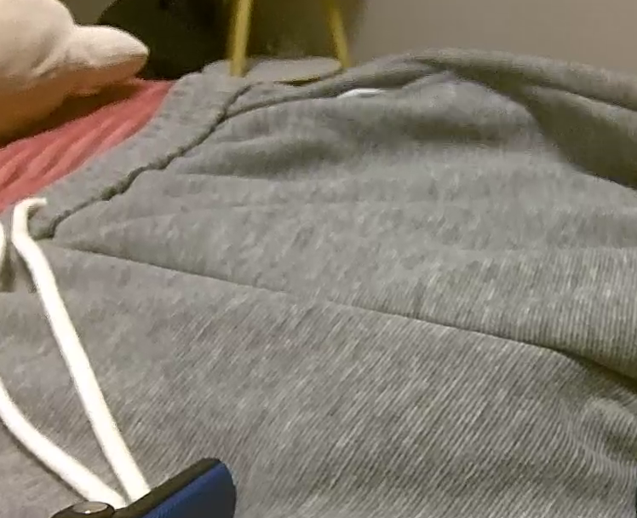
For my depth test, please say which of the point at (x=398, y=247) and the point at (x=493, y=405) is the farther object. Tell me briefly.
That would be the point at (x=398, y=247).
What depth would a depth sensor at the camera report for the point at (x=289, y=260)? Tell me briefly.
I'd say 17.9 cm.
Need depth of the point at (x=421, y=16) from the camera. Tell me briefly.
About 170.7 cm.
